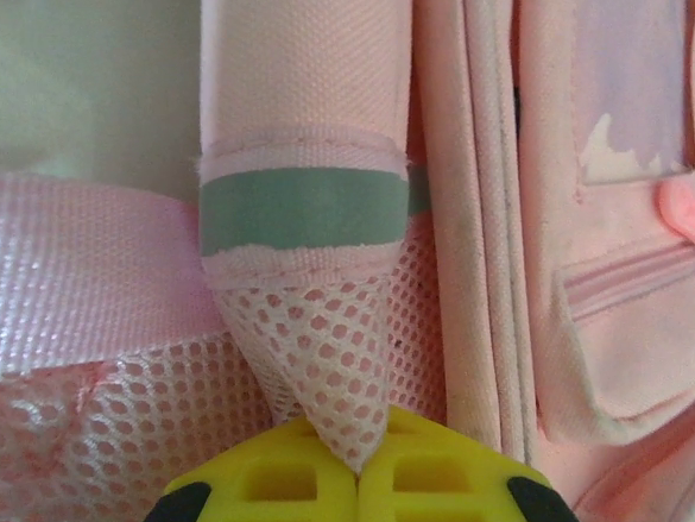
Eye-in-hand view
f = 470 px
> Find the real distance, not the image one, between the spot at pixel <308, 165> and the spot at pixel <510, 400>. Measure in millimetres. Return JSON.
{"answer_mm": 61}
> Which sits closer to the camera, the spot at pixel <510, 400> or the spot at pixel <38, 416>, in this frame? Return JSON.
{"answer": "spot at pixel <38, 416>"}
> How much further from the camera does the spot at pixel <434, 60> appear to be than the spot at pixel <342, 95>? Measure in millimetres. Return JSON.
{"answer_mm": 20}
